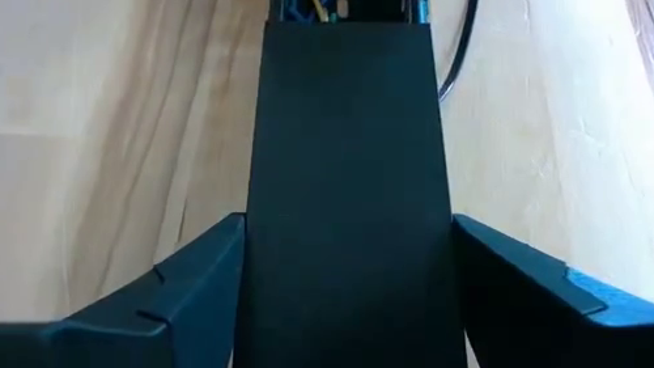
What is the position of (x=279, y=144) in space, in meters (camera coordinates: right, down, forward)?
(-0.011, -0.009, 0.099)

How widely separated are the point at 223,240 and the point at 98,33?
0.403 ft

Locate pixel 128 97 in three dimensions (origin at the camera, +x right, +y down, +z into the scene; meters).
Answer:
(-0.072, -0.031, 0.152)

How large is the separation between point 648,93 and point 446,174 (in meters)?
0.120

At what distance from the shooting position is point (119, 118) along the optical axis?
0.148 meters

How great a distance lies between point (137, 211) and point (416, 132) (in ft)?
0.304

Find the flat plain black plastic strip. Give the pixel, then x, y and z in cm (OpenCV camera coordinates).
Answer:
[347,178], at (0.5, -0.1, 9.6)

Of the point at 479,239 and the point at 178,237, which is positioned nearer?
the point at 479,239

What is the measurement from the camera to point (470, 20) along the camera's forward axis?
0.171 metres

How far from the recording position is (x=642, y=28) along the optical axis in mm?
173

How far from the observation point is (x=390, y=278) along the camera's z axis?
0.088 metres

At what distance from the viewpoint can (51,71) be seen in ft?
0.505

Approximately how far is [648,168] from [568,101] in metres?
0.035

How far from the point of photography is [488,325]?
85mm

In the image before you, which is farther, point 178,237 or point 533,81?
point 533,81

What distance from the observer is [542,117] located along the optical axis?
0.511 feet

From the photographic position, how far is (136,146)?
145 mm

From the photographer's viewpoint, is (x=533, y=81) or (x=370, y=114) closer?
(x=370, y=114)
